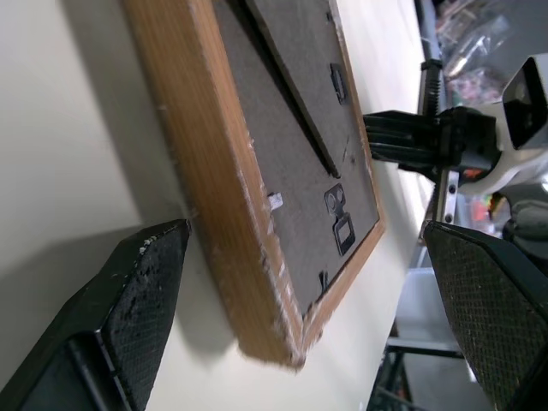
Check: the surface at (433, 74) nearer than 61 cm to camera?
Yes
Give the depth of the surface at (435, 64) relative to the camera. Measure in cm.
25.5
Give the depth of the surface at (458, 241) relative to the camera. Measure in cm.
8.3
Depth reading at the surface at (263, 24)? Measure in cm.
11.1
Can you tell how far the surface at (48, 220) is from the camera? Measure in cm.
7.5
